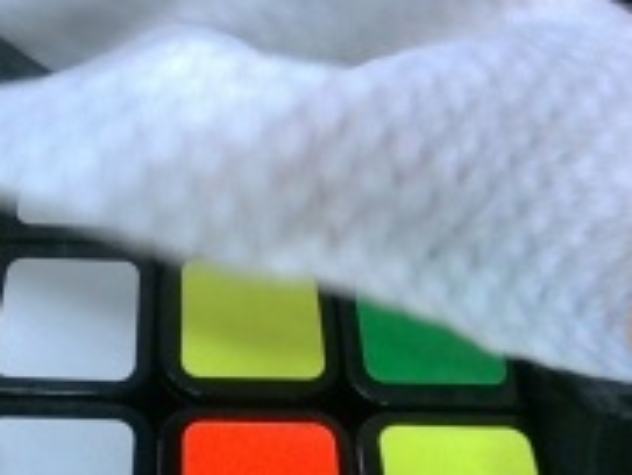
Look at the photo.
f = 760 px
Checking: how far is the spot at (103, 455) from my camera right now in m? A rough figure will do. Approx. 0.06 m.
Checking: how far is the colour cube at pixel (260, 452) from my camera right now in m? A rough figure will do. Approx. 0.07 m.
Checking: how far is the spot at (417, 288) from my camera right now in m? A rough figure will do. Approx. 0.08 m.
